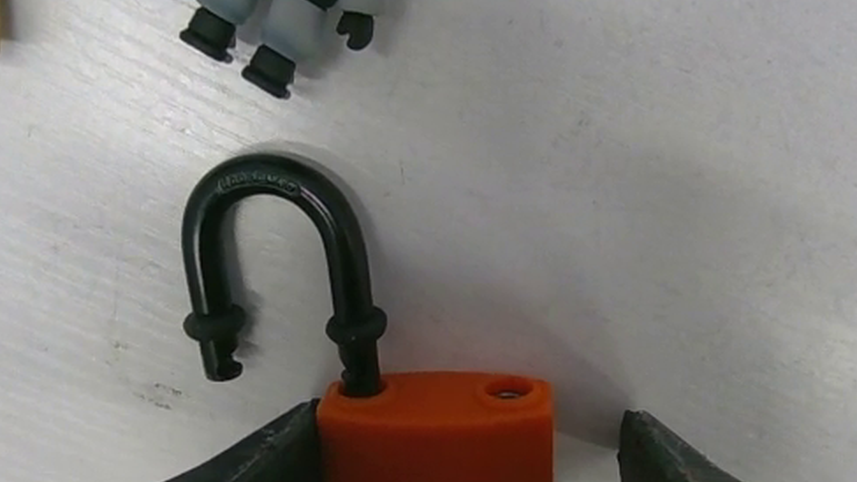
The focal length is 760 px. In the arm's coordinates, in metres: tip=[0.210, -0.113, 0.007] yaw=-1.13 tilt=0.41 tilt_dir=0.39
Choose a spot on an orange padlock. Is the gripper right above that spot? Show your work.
Orange padlock: pixel (435, 438)
Where the gripper would land: (474, 421)
Gap right in the image ≈ -0.005 m
Gap up in the image ≈ 0.010 m (measured parallel to the ground, though from here the point appears below the landing spot)
Image right, in the arm's axes = (cos(yaw), sin(yaw)) = (cos(-1.13), sin(-1.13)) = (0.427, -0.904)
Image up, in the arm's axes = (-sin(yaw), cos(yaw)) = (0.904, 0.427)
Move = gap right · image right + gap up · image up = -0.005 · (0.427, -0.904) + 0.010 · (0.904, 0.427) = (0.007, 0.009) m
New position = tip + move = (0.210, -0.113) + (0.007, 0.009) = (0.217, -0.104) m
Length of the move = √(0.007² + 0.009²) = 0.011 m
Lined up (within 0.02 m)? 0.011 < 0.02, so yes
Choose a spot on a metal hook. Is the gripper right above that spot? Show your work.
Metal hook: pixel (254, 175)
Where the gripper would land: (474, 421)
Gap right in the image ≈ -0.035 m
Gap up in the image ≈ 0.051 m
Image right, in the arm's axes = (cos(yaw), sin(yaw)) = (cos(-1.13), sin(-1.13)) = (0.427, -0.904)
Image up, in the arm's axes = (-sin(yaw), cos(yaw)) = (0.904, 0.427)
Move = gap right · image right + gap up · image up = -0.035 · (0.427, -0.904) + 0.051 · (0.904, 0.427) = (0.031, 0.053) m
New position = tip + move = (0.210, -0.113) + (0.031, 0.053) = (0.241, -0.060) m
Length of the move = √(0.031² + 0.053²) = 0.061 m
Lined up (within 0.02 m)? 0.061 ≥ 0.02, so no
